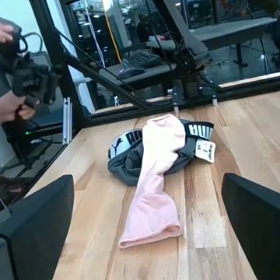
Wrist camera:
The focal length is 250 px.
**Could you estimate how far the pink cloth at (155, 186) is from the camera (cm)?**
Maybe 38 cm.

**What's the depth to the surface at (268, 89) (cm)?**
The depth is 72 cm.

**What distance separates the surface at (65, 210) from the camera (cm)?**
It's 9 cm away.

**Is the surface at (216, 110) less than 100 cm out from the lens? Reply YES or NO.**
YES

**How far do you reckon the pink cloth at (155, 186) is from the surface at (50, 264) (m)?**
I get 0.31 m.

